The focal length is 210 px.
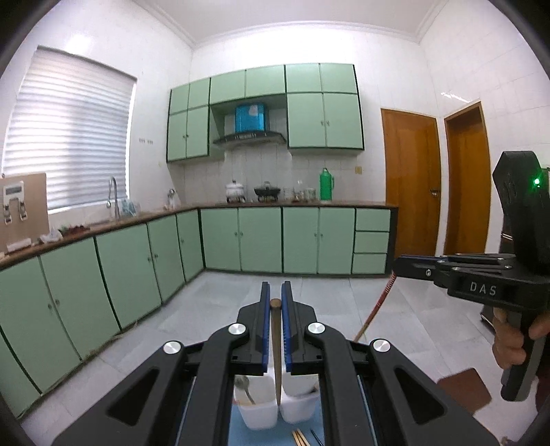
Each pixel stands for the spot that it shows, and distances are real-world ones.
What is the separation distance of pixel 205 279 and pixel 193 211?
0.771 metres

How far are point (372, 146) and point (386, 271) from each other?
1.506 metres

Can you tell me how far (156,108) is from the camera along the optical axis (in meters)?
1.967

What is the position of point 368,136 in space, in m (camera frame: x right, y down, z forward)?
(1.170, -1.209, 2.232)

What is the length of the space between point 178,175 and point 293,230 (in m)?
1.798

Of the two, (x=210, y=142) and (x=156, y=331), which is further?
(x=210, y=142)

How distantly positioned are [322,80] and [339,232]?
5.483ft

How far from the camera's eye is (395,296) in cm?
165.3

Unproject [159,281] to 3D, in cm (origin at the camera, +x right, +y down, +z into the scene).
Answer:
(-98.2, 40.9, 157.5)

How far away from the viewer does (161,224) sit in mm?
1631

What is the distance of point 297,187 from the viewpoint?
2.553 metres

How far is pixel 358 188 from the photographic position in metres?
2.416

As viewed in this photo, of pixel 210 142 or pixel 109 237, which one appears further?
pixel 210 142

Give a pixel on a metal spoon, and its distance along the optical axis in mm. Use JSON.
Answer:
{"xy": [245, 386], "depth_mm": 288}

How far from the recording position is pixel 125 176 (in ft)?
5.681

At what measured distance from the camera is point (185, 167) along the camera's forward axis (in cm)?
277.4

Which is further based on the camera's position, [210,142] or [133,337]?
[210,142]

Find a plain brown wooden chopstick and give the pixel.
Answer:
(276, 343)

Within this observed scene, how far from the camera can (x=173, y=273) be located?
1791mm
